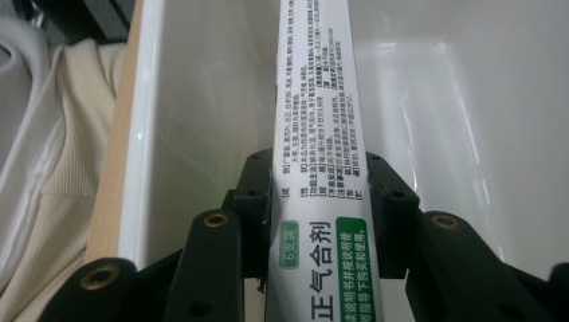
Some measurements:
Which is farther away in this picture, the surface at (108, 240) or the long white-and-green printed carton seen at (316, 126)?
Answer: the surface at (108, 240)
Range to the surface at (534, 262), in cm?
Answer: 18.4cm
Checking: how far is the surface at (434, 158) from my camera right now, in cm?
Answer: 22.4cm
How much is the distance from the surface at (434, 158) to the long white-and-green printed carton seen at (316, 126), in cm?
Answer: 16.6cm
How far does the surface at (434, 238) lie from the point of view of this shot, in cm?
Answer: 6.5cm
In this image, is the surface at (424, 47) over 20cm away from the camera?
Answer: yes
